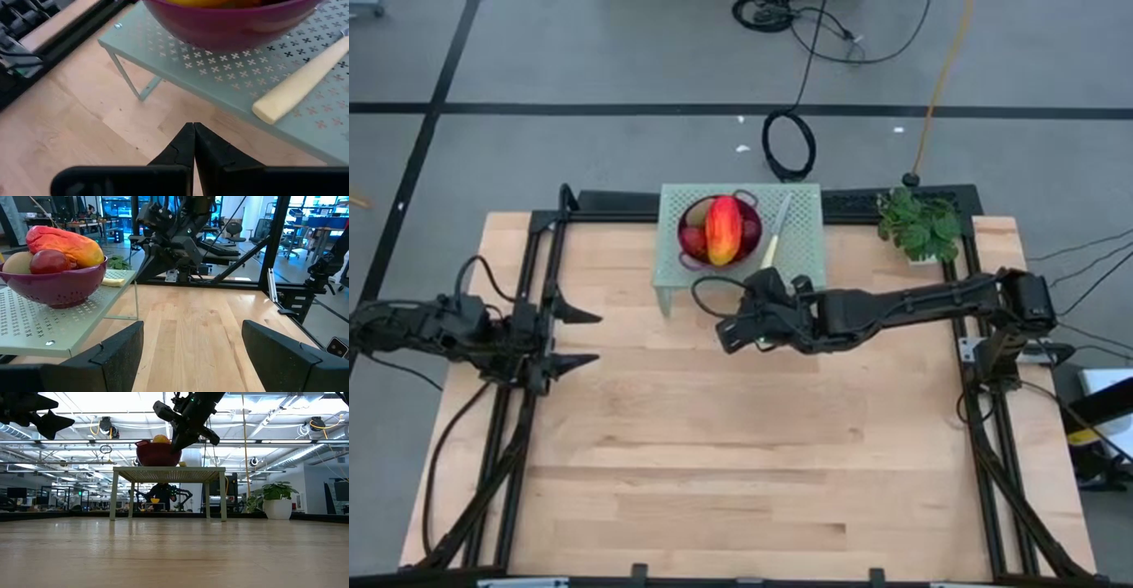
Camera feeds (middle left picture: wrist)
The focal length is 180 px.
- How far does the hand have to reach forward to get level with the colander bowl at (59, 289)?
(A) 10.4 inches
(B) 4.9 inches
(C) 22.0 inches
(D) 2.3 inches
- B
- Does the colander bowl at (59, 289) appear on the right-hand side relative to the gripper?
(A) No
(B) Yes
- A
